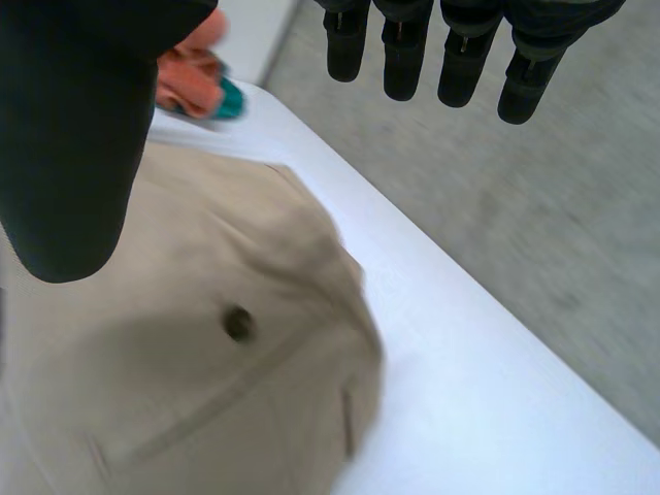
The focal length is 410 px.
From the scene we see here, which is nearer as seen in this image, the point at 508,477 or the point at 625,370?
the point at 508,477

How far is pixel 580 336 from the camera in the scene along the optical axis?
59.3cm

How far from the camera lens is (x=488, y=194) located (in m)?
0.659

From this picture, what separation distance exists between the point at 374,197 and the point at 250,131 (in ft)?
0.815

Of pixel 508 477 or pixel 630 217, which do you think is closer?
pixel 508 477

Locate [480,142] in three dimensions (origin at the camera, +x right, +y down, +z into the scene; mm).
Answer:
(250, -165, 659)

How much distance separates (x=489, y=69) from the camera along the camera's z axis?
25.02 inches

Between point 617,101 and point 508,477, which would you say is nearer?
point 508,477

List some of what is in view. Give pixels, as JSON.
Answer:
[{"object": "dark button", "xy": [239, 323]}]

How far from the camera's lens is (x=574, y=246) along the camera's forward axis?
0.585 m

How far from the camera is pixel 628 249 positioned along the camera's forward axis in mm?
543

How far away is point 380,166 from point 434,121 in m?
0.135

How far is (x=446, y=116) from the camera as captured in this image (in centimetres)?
69.2

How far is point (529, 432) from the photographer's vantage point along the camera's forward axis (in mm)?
432

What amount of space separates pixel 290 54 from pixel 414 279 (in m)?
0.624

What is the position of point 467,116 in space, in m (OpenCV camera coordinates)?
(0.233, -0.211, 0.667)

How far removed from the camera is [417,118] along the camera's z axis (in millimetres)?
727

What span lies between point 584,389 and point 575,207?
0.836ft
